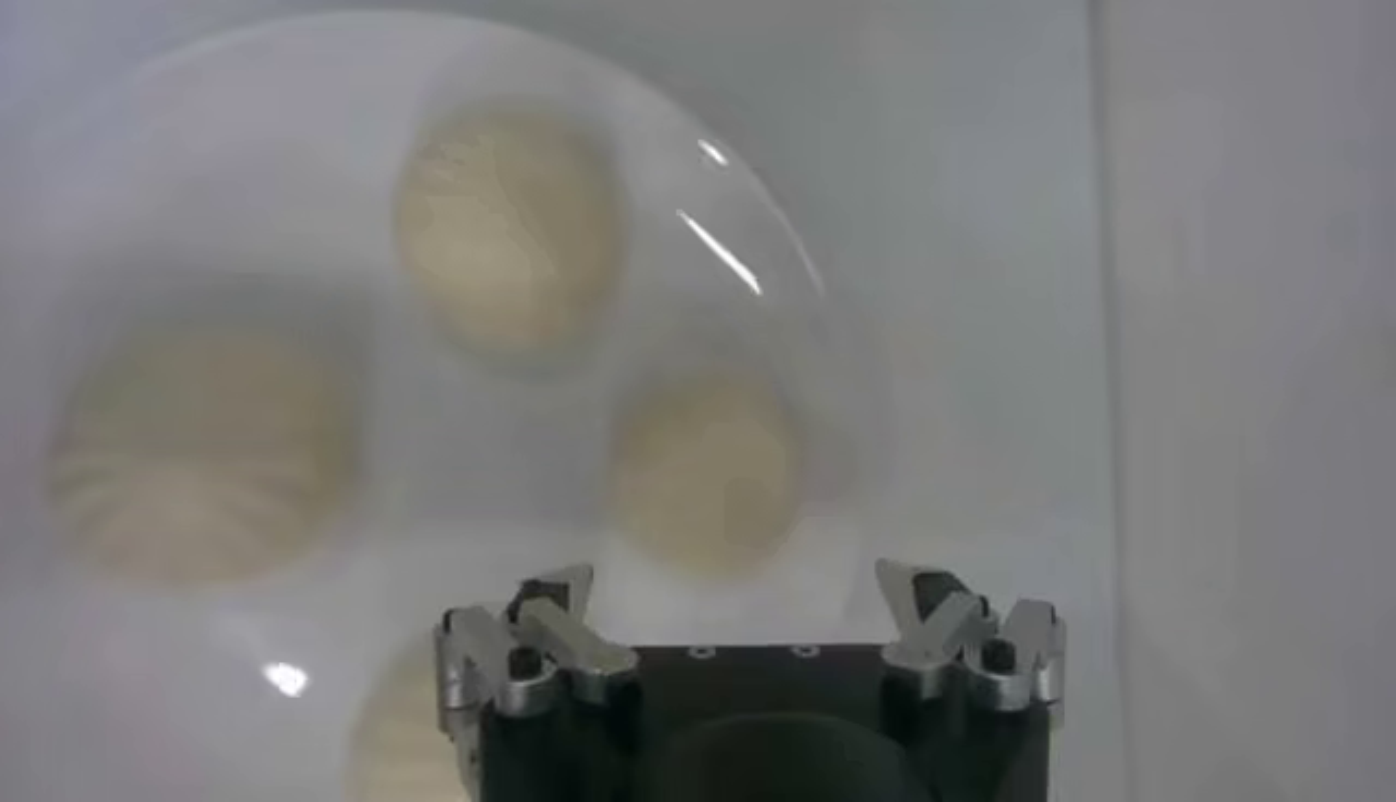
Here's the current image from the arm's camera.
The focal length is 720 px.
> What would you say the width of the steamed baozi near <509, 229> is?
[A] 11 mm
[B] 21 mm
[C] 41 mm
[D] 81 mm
D
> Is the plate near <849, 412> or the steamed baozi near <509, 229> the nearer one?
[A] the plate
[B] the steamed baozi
B
